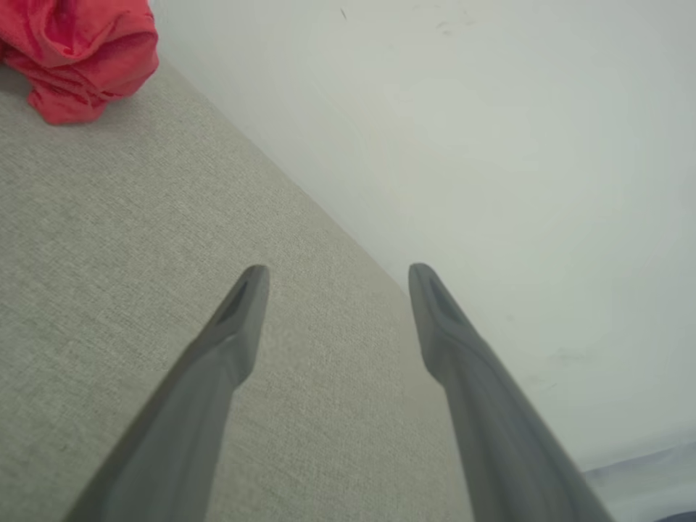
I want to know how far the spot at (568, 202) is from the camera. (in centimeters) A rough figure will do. 60cm
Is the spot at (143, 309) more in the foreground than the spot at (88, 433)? No
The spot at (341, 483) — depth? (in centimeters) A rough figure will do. 24cm
